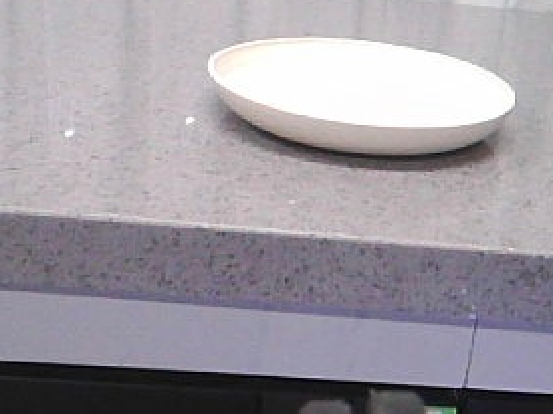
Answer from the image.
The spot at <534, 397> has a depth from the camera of 0.51 m.
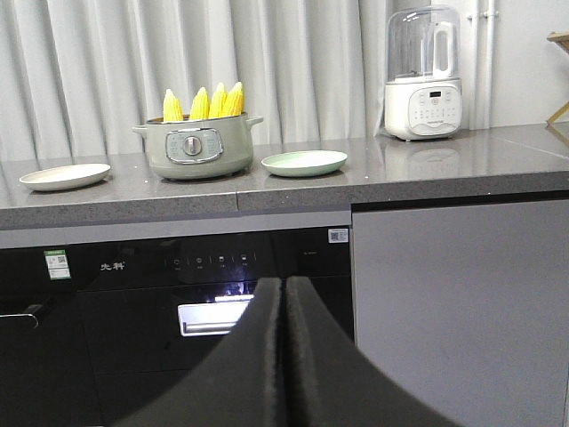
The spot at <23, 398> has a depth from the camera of 1.02 m.
